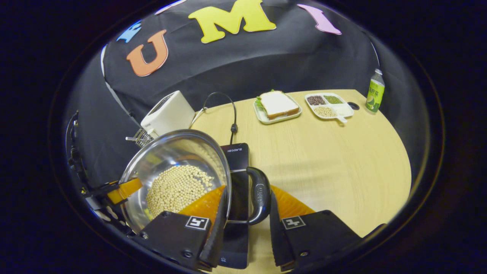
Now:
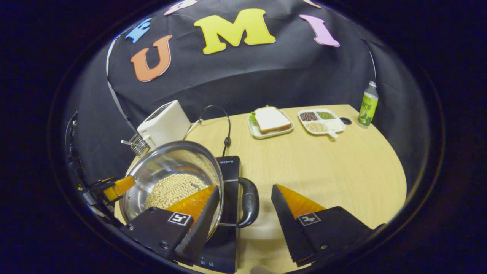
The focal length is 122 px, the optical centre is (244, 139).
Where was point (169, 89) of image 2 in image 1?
[169, 81]
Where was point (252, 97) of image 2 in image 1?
[256, 83]
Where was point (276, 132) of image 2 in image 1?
[284, 117]
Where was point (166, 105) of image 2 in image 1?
[168, 97]
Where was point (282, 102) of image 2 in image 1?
[288, 87]
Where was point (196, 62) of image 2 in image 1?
[195, 52]
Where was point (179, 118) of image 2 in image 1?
[182, 108]
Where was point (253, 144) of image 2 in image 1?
[261, 130]
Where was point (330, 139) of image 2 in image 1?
[339, 124]
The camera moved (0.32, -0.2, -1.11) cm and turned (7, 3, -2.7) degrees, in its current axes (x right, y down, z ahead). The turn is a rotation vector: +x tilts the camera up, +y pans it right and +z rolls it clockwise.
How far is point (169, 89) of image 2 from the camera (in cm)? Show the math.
In image 1: (169, 81)
Lens distortion: too large to triangulate
Depth by eye ≈ 52.7 cm
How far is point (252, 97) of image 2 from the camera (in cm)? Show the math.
In image 1: (256, 83)
Lens distortion: too large to triangulate
Depth by eye ≈ 60.4 cm
